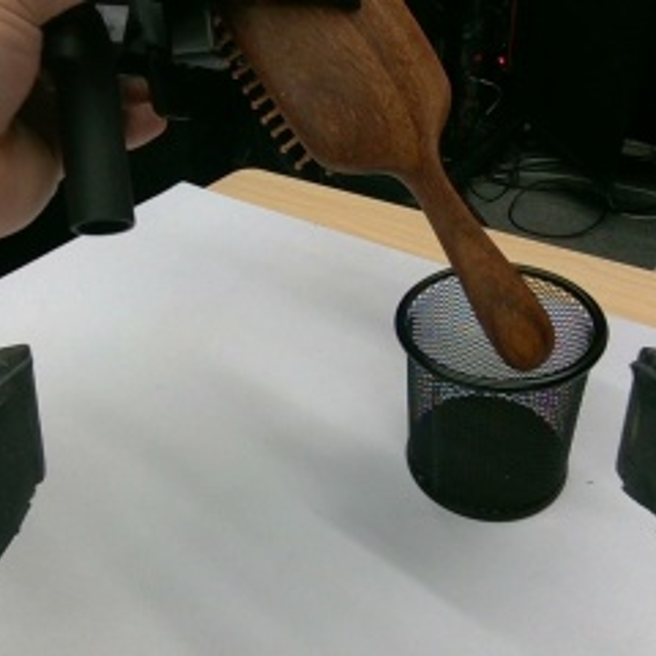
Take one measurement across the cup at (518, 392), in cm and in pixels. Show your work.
Physical size ≈ 7.5 cm
Endpoints: (407, 400), (582, 388)
Size in pixels = √((582 - 407)² + (400 - 388)²) = 175 px
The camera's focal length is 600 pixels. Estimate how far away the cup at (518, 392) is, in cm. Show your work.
Distance = focal length × physical size / size in pixels = 600 × 7.5 / 175 = 25.7 cm
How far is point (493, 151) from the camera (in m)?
1.902
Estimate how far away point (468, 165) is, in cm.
182.6
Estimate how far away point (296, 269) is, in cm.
50.4
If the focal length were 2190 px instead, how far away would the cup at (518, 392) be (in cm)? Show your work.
Distance = focal length × physical size / size in pixels = 2190 × 7.5 / 175 = 93.9 cm
